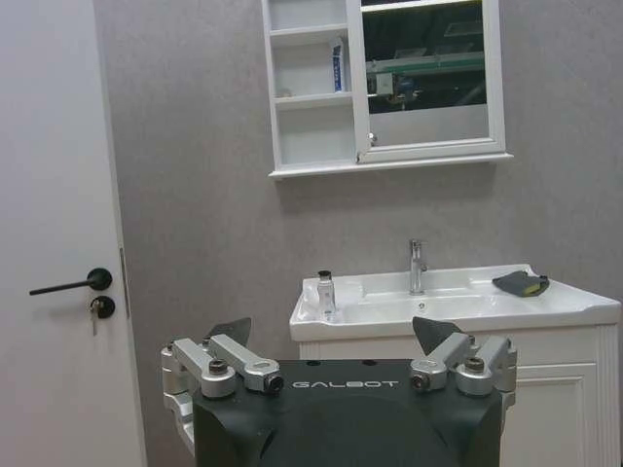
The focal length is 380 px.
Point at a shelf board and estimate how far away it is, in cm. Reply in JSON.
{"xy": [314, 34], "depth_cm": 125.6}
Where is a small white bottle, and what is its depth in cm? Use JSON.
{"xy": [325, 284], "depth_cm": 99.4}
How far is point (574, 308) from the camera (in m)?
0.900
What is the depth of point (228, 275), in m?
1.407
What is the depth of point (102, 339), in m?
0.861
